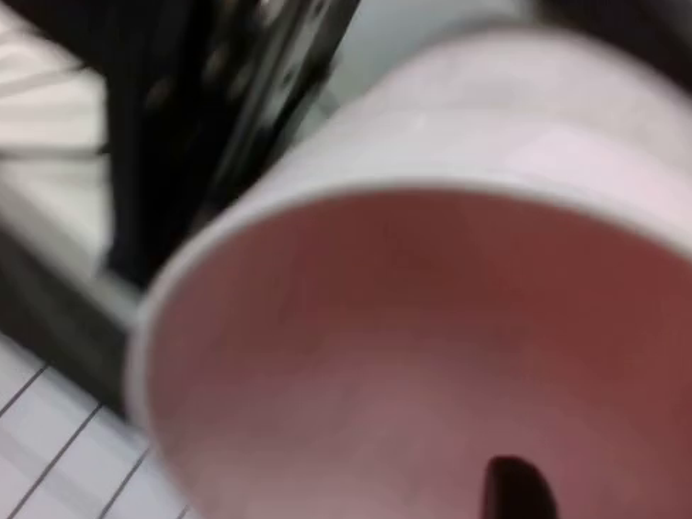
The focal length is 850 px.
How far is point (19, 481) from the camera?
0.458 meters

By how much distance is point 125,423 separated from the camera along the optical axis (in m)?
0.527

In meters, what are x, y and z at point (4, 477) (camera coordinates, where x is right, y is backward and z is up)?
(-0.181, -0.454, -0.116)

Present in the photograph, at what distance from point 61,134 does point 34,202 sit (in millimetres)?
45

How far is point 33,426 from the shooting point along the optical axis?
19.03 inches

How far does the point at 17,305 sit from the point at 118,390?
7.9cm

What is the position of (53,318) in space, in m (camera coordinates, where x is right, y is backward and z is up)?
(-0.179, -0.525, -0.036)

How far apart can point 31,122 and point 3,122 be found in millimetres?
17

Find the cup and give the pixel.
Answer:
[465,365]

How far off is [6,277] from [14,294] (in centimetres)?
1.1

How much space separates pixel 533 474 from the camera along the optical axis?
107mm

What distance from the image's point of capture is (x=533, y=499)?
0.323ft

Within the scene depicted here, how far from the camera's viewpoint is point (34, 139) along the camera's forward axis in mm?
496

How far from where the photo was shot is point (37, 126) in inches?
19.48

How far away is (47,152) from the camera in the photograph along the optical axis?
0.496 meters
